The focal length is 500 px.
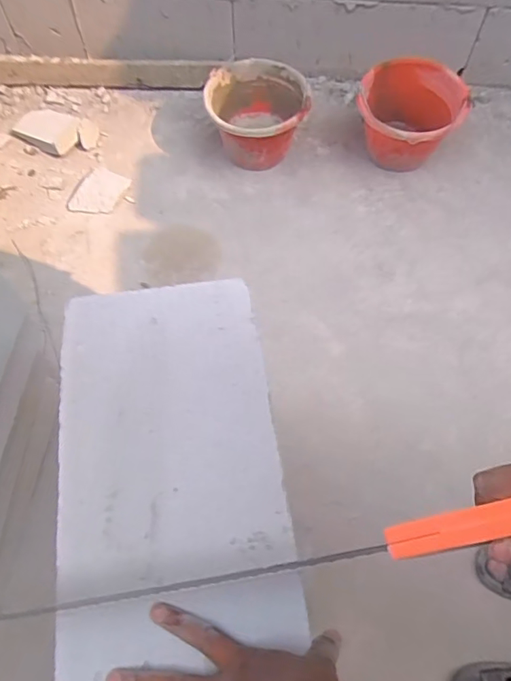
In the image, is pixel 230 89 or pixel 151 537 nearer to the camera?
pixel 151 537

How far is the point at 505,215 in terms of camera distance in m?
1.190

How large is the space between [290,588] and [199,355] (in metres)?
0.223

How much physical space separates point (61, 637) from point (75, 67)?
1350mm

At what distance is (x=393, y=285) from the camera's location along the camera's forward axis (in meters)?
1.119

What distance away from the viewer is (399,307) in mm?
1085

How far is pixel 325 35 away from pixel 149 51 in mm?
475

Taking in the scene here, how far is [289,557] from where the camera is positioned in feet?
1.354

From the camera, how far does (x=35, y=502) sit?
863 millimetres

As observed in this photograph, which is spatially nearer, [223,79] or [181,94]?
[223,79]

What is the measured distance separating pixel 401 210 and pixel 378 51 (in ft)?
1.411

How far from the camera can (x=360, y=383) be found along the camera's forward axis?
1.027 m

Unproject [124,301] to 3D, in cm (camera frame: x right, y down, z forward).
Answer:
(-13.5, -4.0, 51.5)

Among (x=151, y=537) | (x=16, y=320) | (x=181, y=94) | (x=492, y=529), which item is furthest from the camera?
(x=181, y=94)

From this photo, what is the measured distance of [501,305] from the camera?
1.077 meters

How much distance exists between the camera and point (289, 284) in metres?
1.104

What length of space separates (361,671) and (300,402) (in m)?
0.463

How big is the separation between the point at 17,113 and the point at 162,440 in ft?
3.922

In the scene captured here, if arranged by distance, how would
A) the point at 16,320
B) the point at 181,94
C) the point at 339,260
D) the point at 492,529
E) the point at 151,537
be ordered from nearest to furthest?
1. the point at 492,529
2. the point at 151,537
3. the point at 16,320
4. the point at 339,260
5. the point at 181,94

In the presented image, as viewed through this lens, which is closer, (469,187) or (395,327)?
(395,327)

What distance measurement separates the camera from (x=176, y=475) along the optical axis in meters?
0.446

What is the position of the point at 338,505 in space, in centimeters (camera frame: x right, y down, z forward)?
(15.2, 30.1, 91.2)

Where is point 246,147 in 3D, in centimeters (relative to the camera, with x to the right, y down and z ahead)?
(-2.3, -48.6, 126.2)
